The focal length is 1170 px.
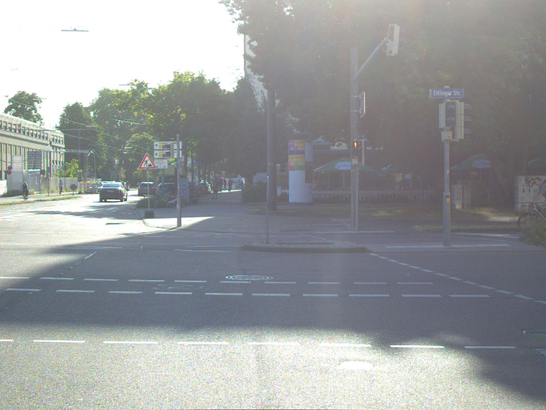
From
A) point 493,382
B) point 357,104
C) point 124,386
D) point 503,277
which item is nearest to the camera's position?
point 124,386

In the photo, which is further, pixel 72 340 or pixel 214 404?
pixel 72 340

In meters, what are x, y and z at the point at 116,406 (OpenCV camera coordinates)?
(-1.11, 1.42, 8.28)

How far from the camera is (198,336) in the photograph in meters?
12.0

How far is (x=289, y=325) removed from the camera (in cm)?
1309

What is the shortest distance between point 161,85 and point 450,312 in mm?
66477

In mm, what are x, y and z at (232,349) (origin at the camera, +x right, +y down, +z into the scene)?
(-386, 1358, 11050)

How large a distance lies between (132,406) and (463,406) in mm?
2405

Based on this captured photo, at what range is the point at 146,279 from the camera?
18428 mm

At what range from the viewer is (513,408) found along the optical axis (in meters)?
8.49

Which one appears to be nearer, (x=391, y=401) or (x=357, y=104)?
(x=391, y=401)

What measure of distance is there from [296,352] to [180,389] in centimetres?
231

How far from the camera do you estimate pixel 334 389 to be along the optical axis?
9.16 meters

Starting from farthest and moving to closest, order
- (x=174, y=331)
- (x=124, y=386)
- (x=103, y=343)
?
(x=174, y=331)
(x=103, y=343)
(x=124, y=386)

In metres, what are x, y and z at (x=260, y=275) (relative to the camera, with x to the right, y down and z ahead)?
(-0.20, 1.17, 19.49)

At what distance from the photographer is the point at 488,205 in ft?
162

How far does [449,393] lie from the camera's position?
9.16m

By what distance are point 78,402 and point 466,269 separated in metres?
13.2

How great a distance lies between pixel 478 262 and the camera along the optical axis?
2207cm

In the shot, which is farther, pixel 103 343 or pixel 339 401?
pixel 103 343

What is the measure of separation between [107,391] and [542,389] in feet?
11.2

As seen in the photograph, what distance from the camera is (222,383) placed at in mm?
9336

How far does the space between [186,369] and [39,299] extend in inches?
234
